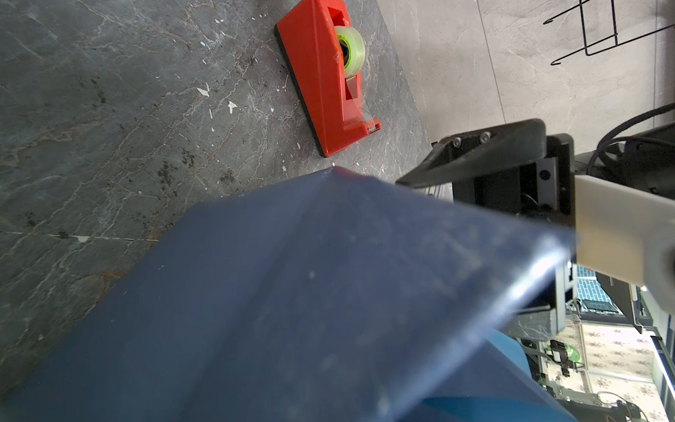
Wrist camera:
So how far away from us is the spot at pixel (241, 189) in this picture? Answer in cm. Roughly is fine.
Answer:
22
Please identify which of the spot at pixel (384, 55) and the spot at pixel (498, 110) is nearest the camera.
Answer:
spot at pixel (384, 55)
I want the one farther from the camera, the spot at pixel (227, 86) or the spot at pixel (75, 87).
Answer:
spot at pixel (227, 86)
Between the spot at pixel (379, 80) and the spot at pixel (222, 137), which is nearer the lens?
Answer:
spot at pixel (222, 137)
